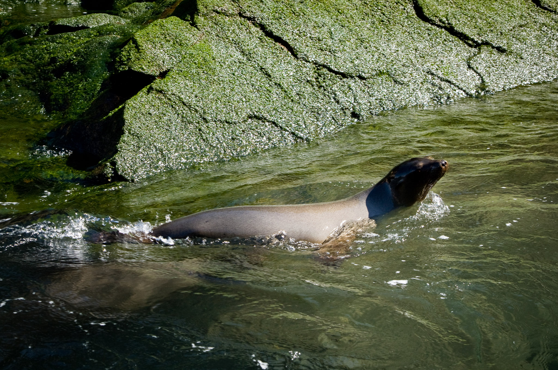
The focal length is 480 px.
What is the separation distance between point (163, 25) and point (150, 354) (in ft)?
17.2

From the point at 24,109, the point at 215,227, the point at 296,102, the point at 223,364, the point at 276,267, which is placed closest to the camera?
the point at 223,364

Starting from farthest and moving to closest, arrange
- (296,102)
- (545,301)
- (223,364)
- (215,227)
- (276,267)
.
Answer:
(296,102)
(215,227)
(276,267)
(545,301)
(223,364)

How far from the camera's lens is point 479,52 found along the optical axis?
22.7 feet

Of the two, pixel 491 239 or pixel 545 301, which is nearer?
pixel 545 301

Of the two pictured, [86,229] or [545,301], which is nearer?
[545,301]

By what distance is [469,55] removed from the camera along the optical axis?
22.5 ft

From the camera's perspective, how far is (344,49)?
21.5ft

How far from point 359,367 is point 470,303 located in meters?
0.82

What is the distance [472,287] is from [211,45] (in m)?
4.80

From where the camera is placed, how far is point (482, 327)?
2.33m

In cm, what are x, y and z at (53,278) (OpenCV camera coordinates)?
(-129, 53, 274)

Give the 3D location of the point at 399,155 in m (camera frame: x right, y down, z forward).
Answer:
(1.32, -0.32, 5.22)

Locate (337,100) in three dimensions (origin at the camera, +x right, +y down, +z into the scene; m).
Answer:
(0.75, -1.09, 6.16)

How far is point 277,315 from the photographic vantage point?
243 cm

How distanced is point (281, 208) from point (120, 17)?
25.3 ft

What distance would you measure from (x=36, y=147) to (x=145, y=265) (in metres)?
3.85

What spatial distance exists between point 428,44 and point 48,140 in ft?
17.8

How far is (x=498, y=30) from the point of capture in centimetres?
716

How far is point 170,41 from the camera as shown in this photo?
6203 millimetres

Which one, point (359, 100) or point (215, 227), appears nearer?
point (215, 227)

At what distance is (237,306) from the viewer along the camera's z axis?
8.25 feet

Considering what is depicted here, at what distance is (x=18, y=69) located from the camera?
306 inches
